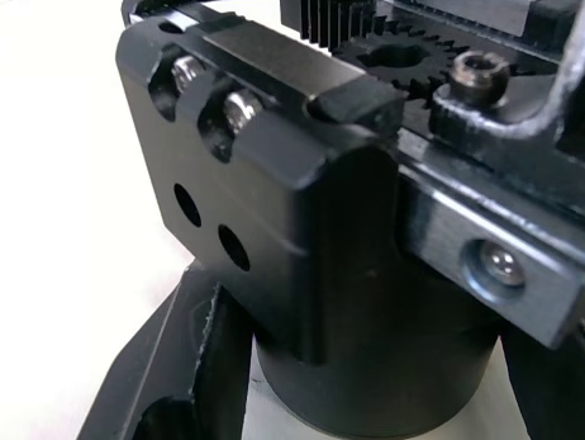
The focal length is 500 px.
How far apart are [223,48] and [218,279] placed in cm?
3.0

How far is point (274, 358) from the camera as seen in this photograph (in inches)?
3.19

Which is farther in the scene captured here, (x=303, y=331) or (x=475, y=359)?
(x=475, y=359)

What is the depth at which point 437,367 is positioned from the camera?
0.245 feet

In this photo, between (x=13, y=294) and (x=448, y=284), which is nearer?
(x=448, y=284)

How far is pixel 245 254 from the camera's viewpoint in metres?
0.06

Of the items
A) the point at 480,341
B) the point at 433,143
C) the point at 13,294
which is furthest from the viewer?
the point at 13,294

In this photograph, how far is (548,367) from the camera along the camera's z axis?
2.69 inches

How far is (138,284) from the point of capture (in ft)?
0.37

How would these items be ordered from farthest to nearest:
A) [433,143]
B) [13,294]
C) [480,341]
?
[13,294] → [480,341] → [433,143]

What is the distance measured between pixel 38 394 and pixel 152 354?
47 mm

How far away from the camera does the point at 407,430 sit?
0.282 ft

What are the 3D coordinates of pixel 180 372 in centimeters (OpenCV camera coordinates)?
(-1.3, 1.8, 6.2)

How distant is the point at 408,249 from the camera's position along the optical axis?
0.182 ft

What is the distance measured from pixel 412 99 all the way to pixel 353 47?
12mm

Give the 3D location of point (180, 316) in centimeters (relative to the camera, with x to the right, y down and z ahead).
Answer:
(-1.5, 1.3, 6.8)

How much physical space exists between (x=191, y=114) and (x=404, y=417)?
0.191 ft

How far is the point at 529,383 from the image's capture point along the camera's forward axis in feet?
0.24

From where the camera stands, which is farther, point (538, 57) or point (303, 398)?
point (303, 398)

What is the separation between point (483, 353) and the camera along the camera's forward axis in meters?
0.08

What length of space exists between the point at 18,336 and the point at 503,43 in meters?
0.10

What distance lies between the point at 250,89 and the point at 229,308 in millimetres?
31

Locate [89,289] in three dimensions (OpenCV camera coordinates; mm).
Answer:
(-44, 15, 113)
